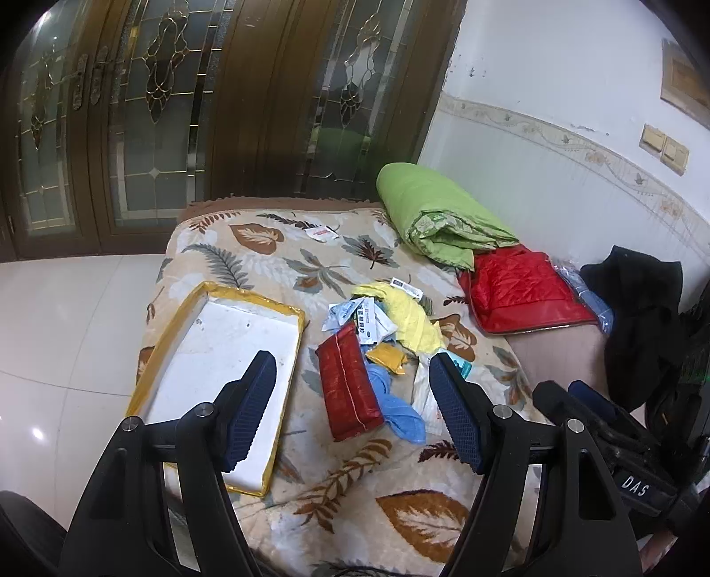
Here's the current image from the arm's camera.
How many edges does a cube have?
A cube has 12 edges.
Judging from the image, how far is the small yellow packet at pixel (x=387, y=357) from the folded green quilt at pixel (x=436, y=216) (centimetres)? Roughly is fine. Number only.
39
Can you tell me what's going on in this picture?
A black two-fingered gripper is held over a leaf-patterned cover scattered with packets, cloths and a shallow tray, with a rolled green quilt and glass-paneled doors behind.
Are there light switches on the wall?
Yes, there are switches on the wall at the upper right.
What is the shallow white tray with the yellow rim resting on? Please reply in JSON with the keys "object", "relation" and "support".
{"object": "shallow white tray with a yellow rim", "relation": "on", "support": "leaf-patterned cover"}
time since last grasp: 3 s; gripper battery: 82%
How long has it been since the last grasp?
It has been 3 seconds since the last grasp.
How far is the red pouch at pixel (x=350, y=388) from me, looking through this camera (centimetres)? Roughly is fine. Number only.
35
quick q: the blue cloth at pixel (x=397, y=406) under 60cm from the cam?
Yes.
